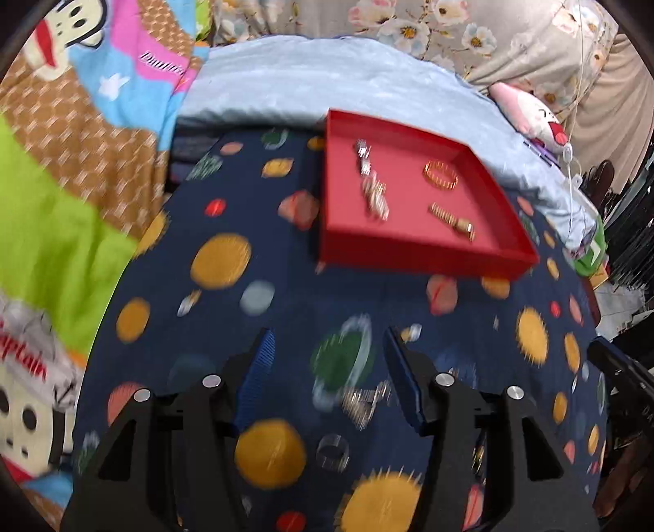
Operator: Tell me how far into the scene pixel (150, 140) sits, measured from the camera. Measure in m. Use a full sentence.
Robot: From the viewpoint of this photo, pixel (150, 140) is 0.239 meters away.
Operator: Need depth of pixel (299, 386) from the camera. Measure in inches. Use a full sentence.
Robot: Along the camera's viewing axis, pixel (299, 386) is 6.2 inches out.
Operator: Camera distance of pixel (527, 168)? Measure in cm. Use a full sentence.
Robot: Pixel (527, 168) is at a depth of 42.3 centimeters.
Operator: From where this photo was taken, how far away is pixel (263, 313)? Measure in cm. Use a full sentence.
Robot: The camera sees pixel (263, 313) at a depth of 18.3 centimeters.
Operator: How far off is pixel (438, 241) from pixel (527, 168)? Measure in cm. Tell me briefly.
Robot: Straight-line distance, pixel (527, 168) to pixel (438, 241): 50.3 centimeters.
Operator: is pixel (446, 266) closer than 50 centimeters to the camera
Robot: yes
